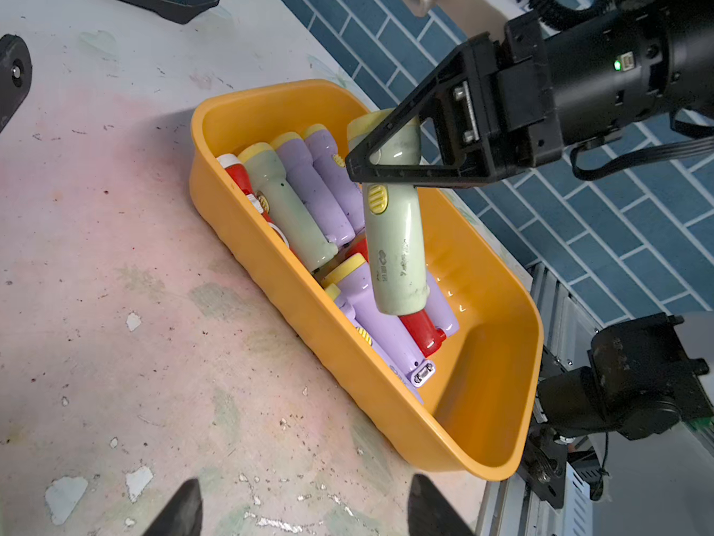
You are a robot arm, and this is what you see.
To reach the green flashlight at (395,256), the hand has to go right.
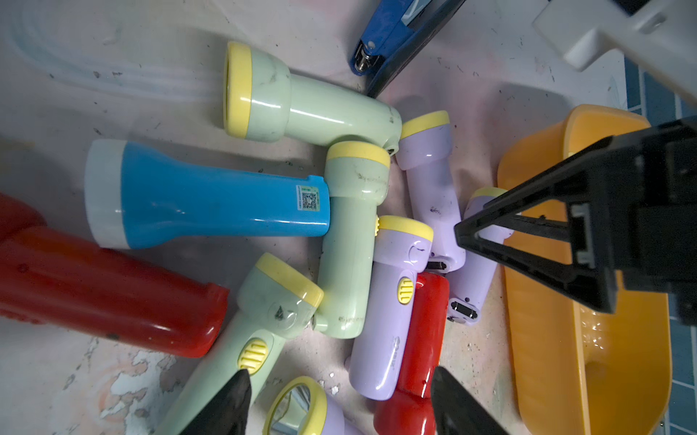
To reach the blue flashlight at (211,203), the hand has to go left.
